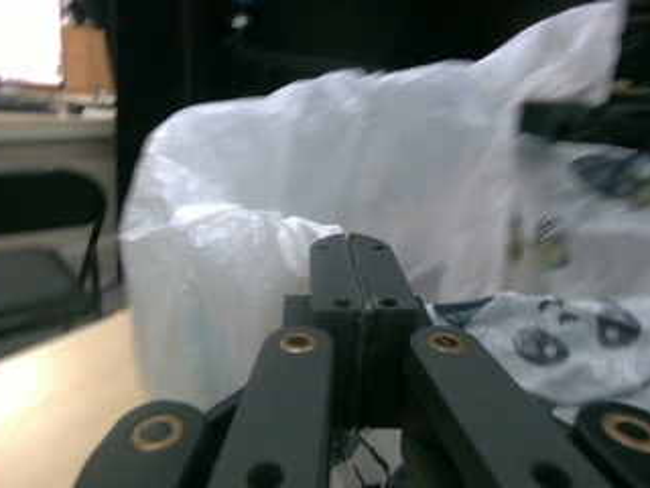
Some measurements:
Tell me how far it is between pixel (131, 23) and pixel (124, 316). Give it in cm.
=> 107.8 cm.
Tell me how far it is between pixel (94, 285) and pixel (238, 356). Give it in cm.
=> 119.9 cm.
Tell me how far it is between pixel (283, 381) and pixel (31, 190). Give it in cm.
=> 104.4 cm.
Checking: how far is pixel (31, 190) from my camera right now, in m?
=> 0.896 m.
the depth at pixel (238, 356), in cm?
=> 12.5 cm.
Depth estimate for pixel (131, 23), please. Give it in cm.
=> 131.8 cm.
